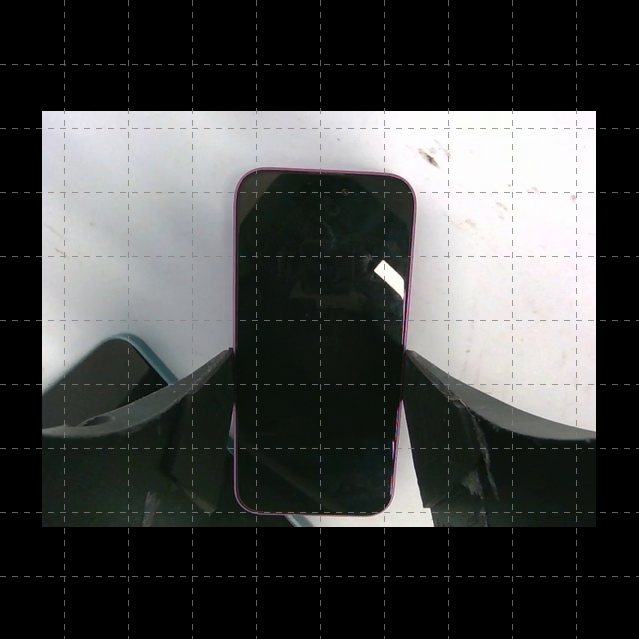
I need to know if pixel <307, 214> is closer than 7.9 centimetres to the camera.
Nope.

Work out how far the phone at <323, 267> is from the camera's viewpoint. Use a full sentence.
The distance from the camera to the phone at <323, 267> is 13.5 centimetres.

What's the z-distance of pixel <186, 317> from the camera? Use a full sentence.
The camera's distance to pixel <186, 317> comes out to 15.0 centimetres.

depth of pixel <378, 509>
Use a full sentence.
From where the picture was taken, pixel <378, 509> is about 15.2 centimetres away.

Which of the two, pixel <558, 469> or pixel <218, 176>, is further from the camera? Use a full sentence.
When pixel <558, 469> and pixel <218, 176> are compared by camera distance, the farther is pixel <218, 176>.

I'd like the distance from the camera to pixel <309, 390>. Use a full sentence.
Along the camera's viewing axis, pixel <309, 390> is 14.3 centimetres out.

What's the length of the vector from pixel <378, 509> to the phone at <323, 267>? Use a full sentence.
The distance separating pixel <378, 509> and the phone at <323, 267> is roughly 11.1 centimetres.

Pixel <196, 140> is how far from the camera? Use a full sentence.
Along the camera's viewing axis, pixel <196, 140> is 13.7 centimetres out.

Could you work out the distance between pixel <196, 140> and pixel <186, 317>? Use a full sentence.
From pixel <196, 140> to pixel <186, 317> it is 7.4 centimetres.

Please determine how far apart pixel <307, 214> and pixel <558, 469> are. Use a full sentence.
The vector from pixel <307, 214> to pixel <558, 469> has a length of 11.0 centimetres.

